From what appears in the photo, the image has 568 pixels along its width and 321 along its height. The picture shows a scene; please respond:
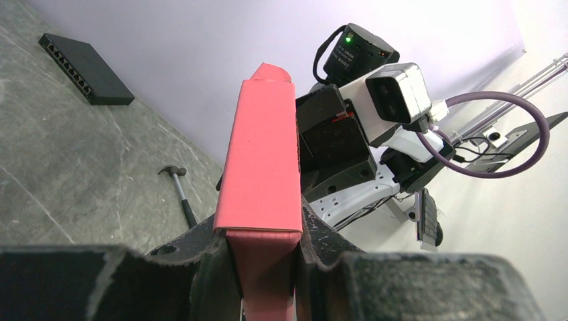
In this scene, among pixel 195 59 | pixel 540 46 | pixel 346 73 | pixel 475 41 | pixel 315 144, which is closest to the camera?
pixel 315 144

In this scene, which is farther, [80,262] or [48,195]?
[48,195]

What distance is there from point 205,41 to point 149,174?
0.36 meters

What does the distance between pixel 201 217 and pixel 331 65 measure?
16.35 inches

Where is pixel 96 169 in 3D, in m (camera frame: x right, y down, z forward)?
(-0.299, 0.012, 0.459)

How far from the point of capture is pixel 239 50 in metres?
0.71

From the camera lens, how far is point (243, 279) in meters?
0.10

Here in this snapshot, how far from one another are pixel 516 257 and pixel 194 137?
1662 mm

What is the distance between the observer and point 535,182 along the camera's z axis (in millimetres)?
1250

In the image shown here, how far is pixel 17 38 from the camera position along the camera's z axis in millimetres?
514

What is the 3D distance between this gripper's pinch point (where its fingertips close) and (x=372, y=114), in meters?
0.15

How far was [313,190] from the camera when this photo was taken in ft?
0.84

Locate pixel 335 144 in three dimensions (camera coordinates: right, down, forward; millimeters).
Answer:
(47, -16, 260)

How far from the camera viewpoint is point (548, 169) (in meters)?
1.22

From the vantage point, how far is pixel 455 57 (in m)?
0.78

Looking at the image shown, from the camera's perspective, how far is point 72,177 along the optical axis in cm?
41.6

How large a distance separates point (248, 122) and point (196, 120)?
0.72 meters

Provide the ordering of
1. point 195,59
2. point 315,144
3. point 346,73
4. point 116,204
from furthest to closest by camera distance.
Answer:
point 195,59
point 116,204
point 346,73
point 315,144

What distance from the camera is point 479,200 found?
1.27 metres

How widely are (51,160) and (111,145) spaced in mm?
117

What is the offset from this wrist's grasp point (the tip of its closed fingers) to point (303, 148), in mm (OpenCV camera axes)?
(25, -30, 119)

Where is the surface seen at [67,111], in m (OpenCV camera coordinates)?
(-0.371, -0.088, 0.494)

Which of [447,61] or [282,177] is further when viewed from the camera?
[447,61]

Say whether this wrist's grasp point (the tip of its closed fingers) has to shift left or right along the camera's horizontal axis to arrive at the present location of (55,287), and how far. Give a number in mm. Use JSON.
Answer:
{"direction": "left", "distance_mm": 19}

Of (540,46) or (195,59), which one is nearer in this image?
(195,59)

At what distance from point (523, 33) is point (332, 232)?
3.418 ft

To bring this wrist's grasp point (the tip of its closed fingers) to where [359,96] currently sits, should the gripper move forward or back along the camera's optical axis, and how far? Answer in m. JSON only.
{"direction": "forward", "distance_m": 0.102}
